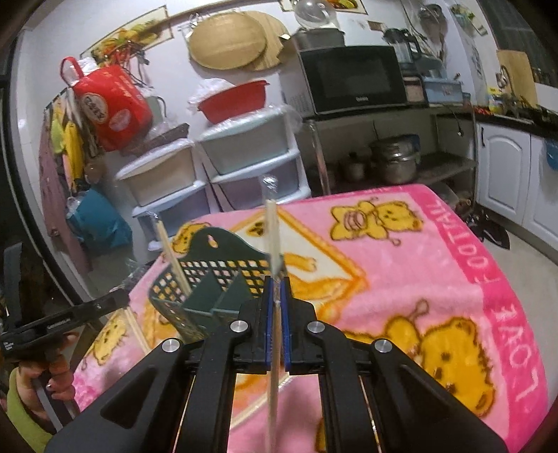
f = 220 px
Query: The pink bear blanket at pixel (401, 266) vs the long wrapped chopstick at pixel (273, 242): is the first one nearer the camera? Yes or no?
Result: No.
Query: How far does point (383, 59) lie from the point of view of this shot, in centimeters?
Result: Somewhere near 57.6 cm.
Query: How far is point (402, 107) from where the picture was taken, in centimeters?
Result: 71.3 cm or so.
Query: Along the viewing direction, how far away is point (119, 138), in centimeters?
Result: I'd estimate 71.5 cm.
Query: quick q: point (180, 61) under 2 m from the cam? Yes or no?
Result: Yes.
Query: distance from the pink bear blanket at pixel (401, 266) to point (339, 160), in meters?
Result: It comes to 0.907 m.
